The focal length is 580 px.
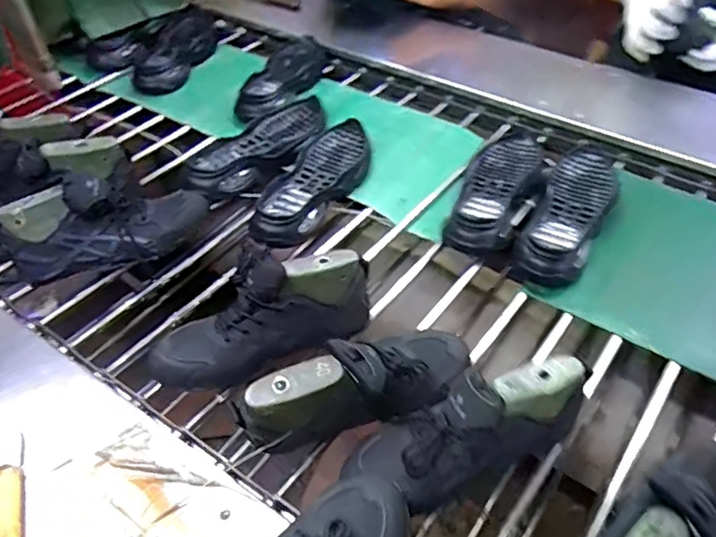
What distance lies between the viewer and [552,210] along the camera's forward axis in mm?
895

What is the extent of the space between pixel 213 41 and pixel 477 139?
29.28 inches

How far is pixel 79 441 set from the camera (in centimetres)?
63.5

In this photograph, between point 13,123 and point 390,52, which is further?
point 390,52

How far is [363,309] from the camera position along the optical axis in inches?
29.31

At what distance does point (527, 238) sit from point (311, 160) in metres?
0.398

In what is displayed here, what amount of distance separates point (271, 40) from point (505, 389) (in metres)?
1.174

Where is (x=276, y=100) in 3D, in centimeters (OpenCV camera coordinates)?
(-16.0, -33.5, 119.5)

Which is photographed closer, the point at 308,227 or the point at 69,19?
the point at 308,227

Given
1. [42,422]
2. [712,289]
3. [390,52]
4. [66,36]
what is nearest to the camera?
[42,422]

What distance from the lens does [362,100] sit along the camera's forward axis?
4.092 feet

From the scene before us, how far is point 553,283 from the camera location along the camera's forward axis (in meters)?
0.809

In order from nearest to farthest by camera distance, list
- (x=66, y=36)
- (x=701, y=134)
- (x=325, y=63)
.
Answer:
(x=701, y=134), (x=325, y=63), (x=66, y=36)

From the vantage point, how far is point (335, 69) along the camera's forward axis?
4.522 feet

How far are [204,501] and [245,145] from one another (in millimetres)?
694

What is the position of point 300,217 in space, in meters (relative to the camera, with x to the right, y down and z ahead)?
(-0.088, -0.078, 0.919)

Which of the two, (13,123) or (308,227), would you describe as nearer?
(308,227)

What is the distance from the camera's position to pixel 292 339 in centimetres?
70.5

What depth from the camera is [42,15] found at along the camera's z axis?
52.65 inches

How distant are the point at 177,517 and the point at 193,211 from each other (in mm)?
494

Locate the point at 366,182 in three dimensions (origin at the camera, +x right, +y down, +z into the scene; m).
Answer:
(0.017, -0.149, 1.021)

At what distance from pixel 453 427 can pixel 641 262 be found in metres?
0.483

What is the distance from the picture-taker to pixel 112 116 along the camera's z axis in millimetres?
1272
